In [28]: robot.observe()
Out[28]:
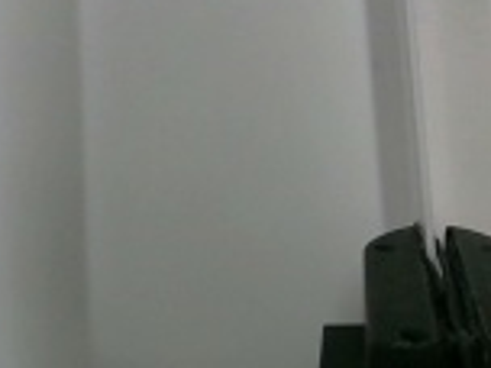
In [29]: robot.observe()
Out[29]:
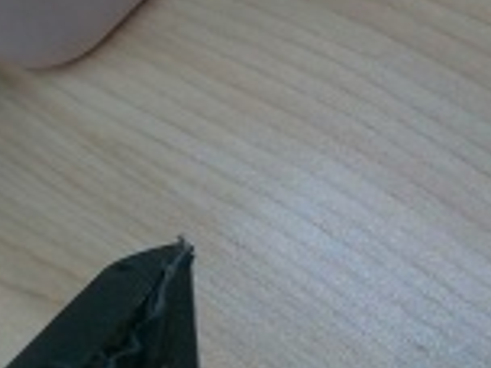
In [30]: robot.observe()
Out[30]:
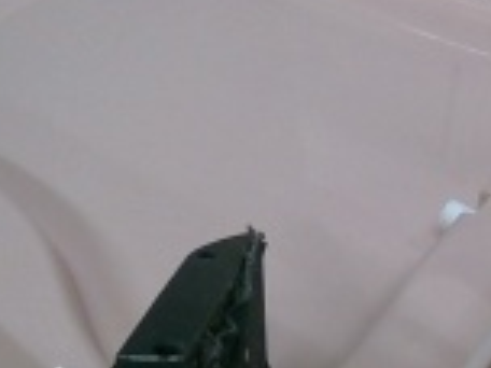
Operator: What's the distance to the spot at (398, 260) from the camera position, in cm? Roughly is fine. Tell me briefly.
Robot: The camera is 16 cm from the spot at (398, 260).
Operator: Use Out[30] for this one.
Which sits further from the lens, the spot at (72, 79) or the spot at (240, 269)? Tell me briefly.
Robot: I'd go with the spot at (72, 79).
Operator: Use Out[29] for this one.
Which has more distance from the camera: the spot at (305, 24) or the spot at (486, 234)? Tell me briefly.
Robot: I think the spot at (305, 24).
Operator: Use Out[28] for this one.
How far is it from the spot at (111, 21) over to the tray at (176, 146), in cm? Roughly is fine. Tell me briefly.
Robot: Just about 3 cm.
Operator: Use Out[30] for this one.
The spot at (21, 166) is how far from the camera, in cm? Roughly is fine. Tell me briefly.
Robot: Roughly 18 cm from the viewpoint.
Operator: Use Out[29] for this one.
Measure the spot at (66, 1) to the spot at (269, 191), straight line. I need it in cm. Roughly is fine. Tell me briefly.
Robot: ~6 cm
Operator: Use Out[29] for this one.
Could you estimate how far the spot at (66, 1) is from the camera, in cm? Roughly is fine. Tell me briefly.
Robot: 17 cm, roughly.
